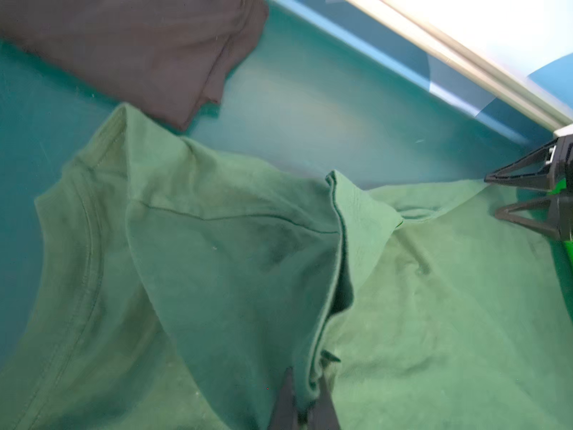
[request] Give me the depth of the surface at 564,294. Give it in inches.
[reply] 13.6 in
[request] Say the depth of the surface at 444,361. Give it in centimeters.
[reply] 23.3 cm
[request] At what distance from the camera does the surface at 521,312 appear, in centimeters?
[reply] 29.8 cm
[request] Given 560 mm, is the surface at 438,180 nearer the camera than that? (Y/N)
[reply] Y
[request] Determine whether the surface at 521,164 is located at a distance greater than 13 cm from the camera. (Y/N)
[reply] Y
